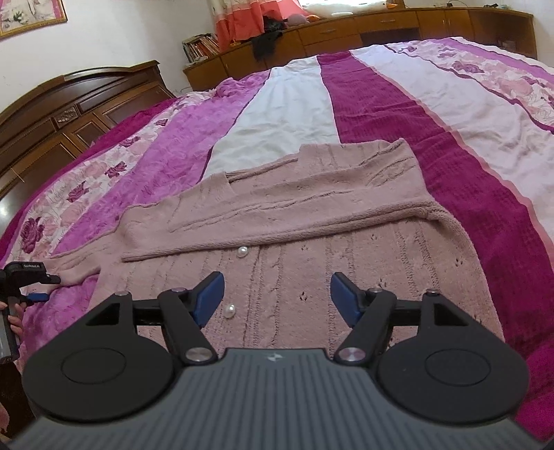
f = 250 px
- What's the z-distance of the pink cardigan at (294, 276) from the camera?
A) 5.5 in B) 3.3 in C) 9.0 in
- C
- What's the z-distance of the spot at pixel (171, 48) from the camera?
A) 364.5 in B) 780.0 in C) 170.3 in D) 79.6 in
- D
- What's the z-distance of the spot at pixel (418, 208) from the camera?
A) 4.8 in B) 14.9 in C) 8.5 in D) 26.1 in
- C
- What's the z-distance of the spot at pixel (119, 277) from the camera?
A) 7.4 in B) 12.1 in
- B
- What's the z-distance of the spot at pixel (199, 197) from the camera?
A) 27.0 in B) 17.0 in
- B
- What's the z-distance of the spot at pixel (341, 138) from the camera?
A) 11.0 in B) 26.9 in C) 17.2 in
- C
